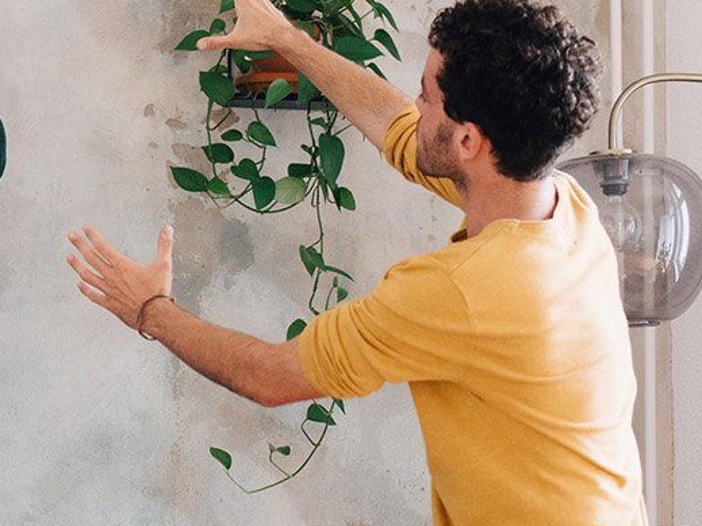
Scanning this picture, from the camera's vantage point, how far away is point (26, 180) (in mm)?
3220

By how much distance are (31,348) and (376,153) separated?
0.89 metres

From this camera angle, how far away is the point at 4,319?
3.18 metres

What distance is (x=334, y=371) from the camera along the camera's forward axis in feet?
6.68

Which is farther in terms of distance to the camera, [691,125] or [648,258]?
[691,125]

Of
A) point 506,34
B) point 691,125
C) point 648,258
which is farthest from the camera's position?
point 691,125

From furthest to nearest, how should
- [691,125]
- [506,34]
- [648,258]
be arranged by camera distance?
[691,125]
[648,258]
[506,34]

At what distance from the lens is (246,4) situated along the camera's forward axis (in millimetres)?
2688

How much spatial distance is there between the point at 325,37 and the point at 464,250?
1433mm

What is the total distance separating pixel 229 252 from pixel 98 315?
32 cm

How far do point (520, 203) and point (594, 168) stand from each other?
3.49 feet

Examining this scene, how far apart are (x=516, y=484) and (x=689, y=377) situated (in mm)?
1836

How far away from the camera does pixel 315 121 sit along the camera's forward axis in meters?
3.38

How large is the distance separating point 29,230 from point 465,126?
1.40 meters

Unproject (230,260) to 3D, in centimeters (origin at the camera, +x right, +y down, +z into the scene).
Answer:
(-26, -1, 339)

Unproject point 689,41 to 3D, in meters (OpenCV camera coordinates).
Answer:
(0.75, -0.50, 3.77)

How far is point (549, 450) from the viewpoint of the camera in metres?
1.99

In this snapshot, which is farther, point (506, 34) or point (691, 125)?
point (691, 125)

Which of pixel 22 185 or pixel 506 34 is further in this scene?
pixel 22 185

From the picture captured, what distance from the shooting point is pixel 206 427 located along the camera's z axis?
334cm

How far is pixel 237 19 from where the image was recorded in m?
2.76

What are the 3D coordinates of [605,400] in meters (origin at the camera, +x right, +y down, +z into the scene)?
(0.31, 0.17, 2.03)

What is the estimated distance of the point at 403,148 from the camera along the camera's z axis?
2.47 m
